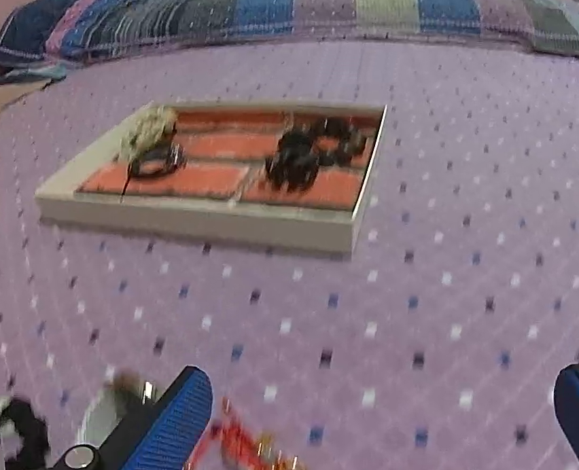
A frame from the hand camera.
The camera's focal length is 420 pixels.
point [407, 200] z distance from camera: 0.372 meters
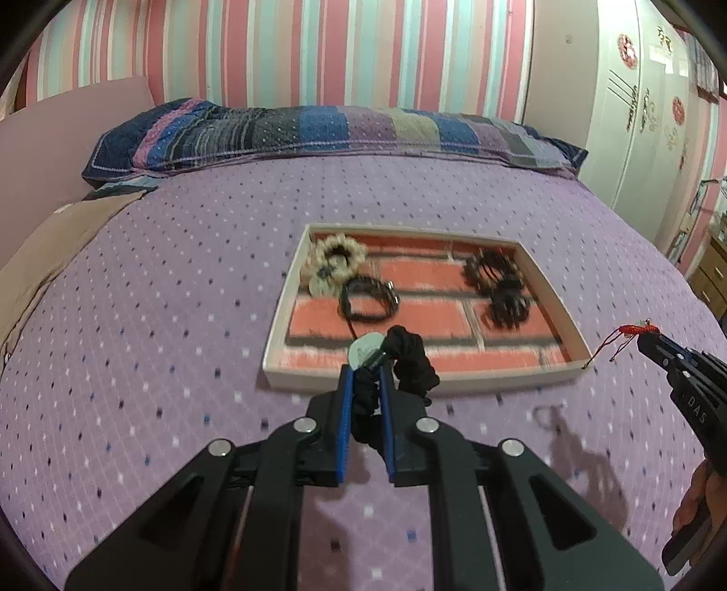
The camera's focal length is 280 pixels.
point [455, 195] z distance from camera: 0.606 meters
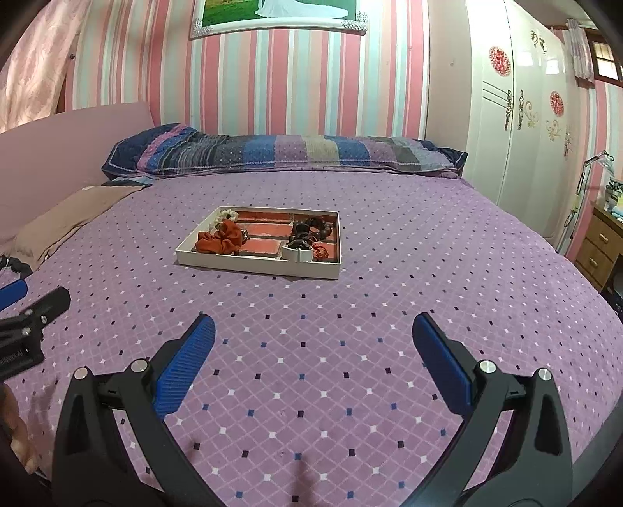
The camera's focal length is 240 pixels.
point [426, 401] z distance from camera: 0.221 meters
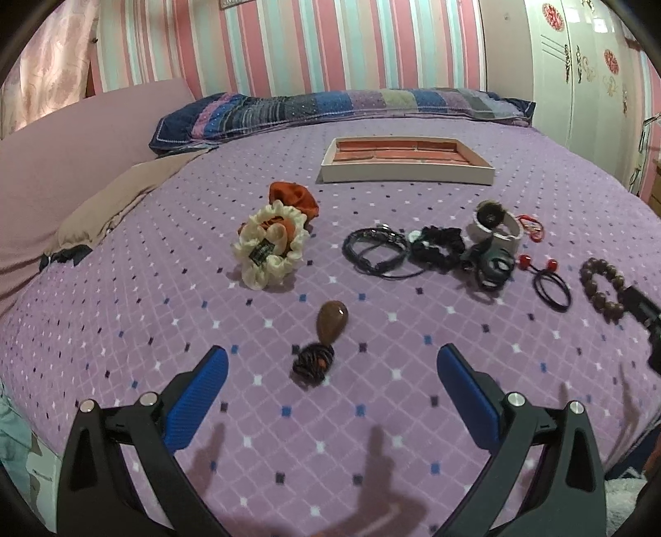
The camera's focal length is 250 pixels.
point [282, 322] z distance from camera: 0.215 meters
